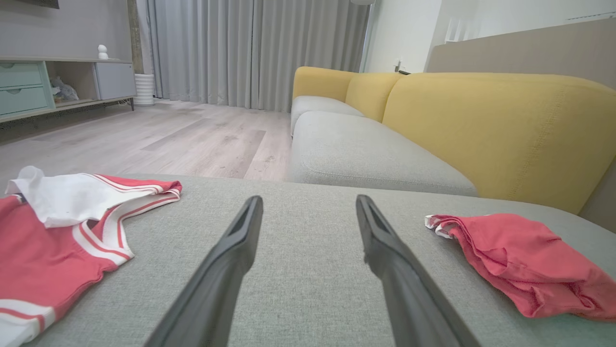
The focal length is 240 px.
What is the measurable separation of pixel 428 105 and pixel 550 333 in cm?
110.5

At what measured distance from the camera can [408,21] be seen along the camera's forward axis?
79.94 inches

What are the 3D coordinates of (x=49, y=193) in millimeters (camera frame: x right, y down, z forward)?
(-283, 11, 244)

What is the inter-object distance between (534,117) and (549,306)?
64.6cm

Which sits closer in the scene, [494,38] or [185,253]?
[185,253]

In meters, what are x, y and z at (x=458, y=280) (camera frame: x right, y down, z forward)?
(0.164, 0.105, 0.251)

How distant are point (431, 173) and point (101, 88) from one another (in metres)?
2.655

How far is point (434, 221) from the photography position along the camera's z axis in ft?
1.060

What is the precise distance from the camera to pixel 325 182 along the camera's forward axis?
25.05 inches

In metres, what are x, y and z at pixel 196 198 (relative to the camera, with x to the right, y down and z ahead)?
(-0.169, 0.022, 0.355)

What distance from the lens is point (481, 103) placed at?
0.797 metres

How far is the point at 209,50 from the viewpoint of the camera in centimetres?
323.0

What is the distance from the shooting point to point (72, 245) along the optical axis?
0.225 m

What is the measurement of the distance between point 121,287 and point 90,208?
4.70 inches

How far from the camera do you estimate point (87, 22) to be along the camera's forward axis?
210.6 centimetres

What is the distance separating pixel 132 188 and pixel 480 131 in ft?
3.175

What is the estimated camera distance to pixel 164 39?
3127 mm

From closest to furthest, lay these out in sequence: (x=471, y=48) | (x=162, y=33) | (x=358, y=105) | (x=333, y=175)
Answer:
1. (x=333, y=175)
2. (x=471, y=48)
3. (x=358, y=105)
4. (x=162, y=33)

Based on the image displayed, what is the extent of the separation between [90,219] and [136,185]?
3.31 inches

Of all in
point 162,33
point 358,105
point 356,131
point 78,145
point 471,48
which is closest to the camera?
point 356,131

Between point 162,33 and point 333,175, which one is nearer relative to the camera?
point 333,175

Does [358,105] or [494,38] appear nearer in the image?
[494,38]

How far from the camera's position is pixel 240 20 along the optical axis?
312.2cm
